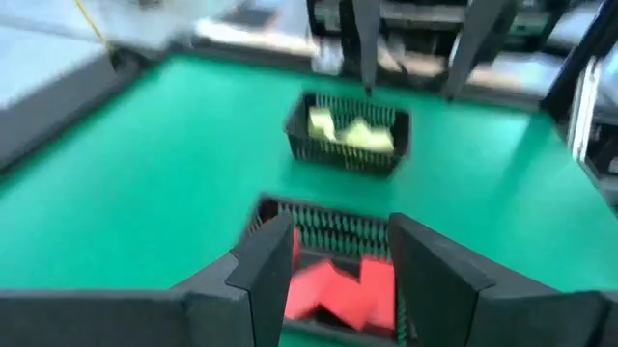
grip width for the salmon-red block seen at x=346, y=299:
1.7 in
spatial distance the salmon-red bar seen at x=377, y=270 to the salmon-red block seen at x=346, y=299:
1.9 in
